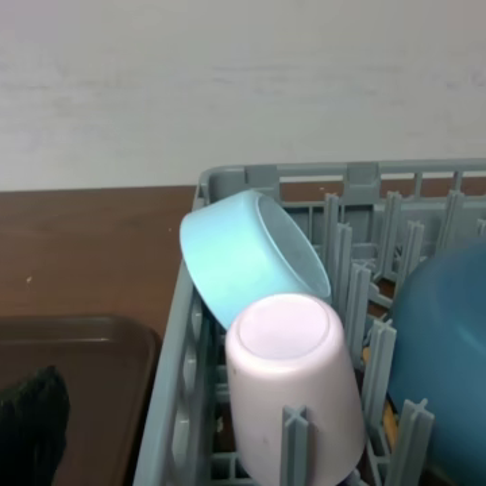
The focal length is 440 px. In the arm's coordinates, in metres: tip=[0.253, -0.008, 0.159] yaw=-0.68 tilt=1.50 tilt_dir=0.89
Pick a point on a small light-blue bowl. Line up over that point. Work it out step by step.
Small light-blue bowl: pixel (251, 258)
Where the gripper would land: below the picture
Gap right in the picture: about -0.013 m
Gap up in the picture: about 0.148 m
Picture right, in the arm's axes = (cos(yaw), sin(yaw)) = (cos(-0.68), sin(-0.68)) = (0.778, -0.629)
Picture up, in the arm's axes = (-sin(yaw), cos(yaw)) = (0.629, 0.778)
Move = gap right * picture right + gap up * picture up = -0.013 * (0.778, -0.629) + 0.148 * (0.629, 0.778) = (0.083, 0.123) m
New position = tip + move = (0.253, -0.008) + (0.083, 0.123) = (0.336, 0.115) m
Length of the move = sqrt(0.083^2 + 0.123^2) = 0.148 m
Lined up already (within 0.02 m)? 0.148 >= 0.02, so no
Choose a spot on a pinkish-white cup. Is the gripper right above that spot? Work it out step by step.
Pinkish-white cup: pixel (288, 358)
Where the gripper would land: below the picture
Gap right in the picture: about 0.006 m
Gap up in the picture: about 0.079 m
Picture right, in the arm's axes = (cos(yaw), sin(yaw)) = (cos(-0.68), sin(-0.68)) = (0.778, -0.629)
Picture up, in the arm's axes = (-sin(yaw), cos(yaw)) = (0.629, 0.778)
Move = gap right * picture right + gap up * picture up = 0.006 * (0.778, -0.629) + 0.079 * (0.629, 0.778) = (0.054, 0.058) m
New position = tip + move = (0.253, -0.008) + (0.054, 0.058) = (0.307, 0.050) m
Length of the move = sqrt(0.054^2 + 0.058^2) = 0.079 m
Lined up (within 0.02 m)? 0.079 >= 0.02, so no
